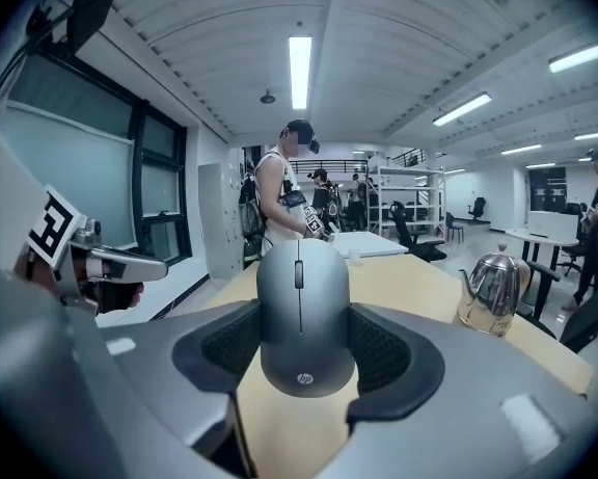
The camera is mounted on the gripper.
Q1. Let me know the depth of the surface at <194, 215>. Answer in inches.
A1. It's roughly 89.6in from the lens.

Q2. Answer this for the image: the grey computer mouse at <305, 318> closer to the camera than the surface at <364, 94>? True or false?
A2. true

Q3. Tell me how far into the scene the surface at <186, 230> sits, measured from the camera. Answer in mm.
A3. The surface at <186, 230> sits about 2284mm away.

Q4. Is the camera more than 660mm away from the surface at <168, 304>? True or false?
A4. true

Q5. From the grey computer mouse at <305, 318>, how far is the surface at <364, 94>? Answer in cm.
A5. Somewhere around 310.1cm.

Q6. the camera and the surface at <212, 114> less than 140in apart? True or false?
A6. true

